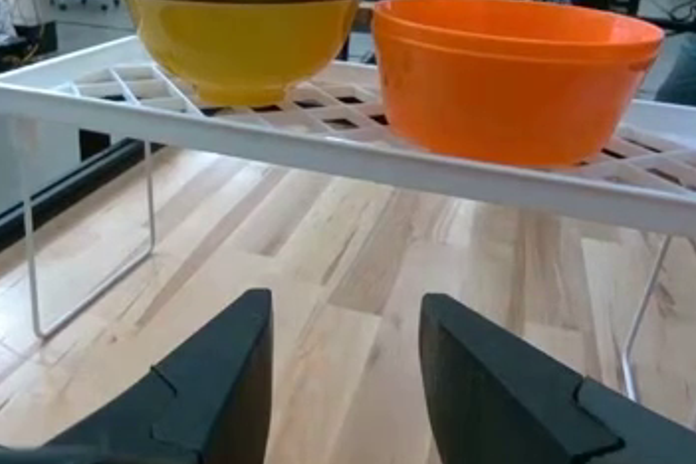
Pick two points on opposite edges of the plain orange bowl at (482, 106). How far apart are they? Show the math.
True size ≈ 9.8 cm
Edges: (382, 86), (622, 115)
Size in the image = √((622 - 382)² + (115 - 86)²) = 242 px
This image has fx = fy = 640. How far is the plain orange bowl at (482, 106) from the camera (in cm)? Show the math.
Distance = focal length × true size / size in the image = 640 × 9.8 / 242 = 25.9 cm
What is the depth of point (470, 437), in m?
0.084
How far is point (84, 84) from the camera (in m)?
0.347
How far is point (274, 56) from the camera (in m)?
0.291
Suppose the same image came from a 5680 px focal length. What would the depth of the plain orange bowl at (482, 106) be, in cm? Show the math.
Distance = focal length × true size / size in the image = 5680 × 9.8 / 242 = 230.0 cm
